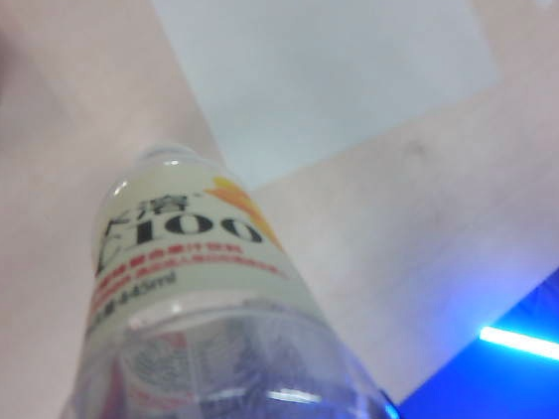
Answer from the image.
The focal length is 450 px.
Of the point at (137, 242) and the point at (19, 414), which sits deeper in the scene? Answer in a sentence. I think the point at (19, 414).
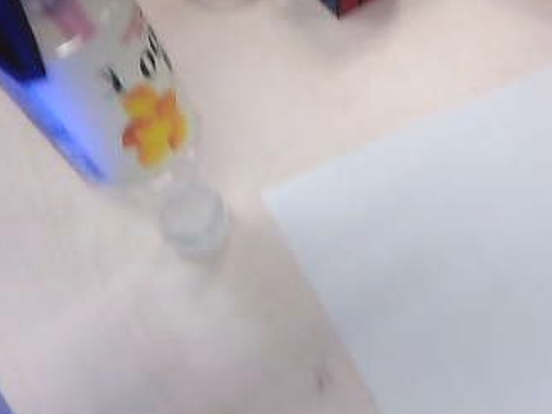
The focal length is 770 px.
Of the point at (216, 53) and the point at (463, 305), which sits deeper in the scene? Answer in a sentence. I think the point at (216, 53).
